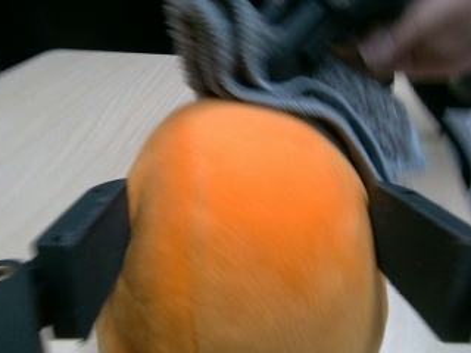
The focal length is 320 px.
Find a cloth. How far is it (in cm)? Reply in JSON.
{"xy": [224, 72], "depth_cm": 11.0}
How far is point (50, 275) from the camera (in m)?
0.063
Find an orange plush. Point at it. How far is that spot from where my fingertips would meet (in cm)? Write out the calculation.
Where the fingertips would meet: at (248, 194), depth: about 11.2 cm
Orange plush: at (250, 277), depth: about 7.7 cm
Ahead = object depth - fingertip depth = 7.7 - 11.2 = -3.5 cm
Right of the fingertips: about -0.3 cm
Down from the fingertips: about 1.8 cm
Straight-line distance = sqrt(ahead^2 + right^2 + down^2) = sqrt((-3.5)^2 + (-0.3)^2 + 1.8^2) = 3.9 cm
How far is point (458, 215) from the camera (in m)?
0.226
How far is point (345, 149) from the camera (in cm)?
12.9
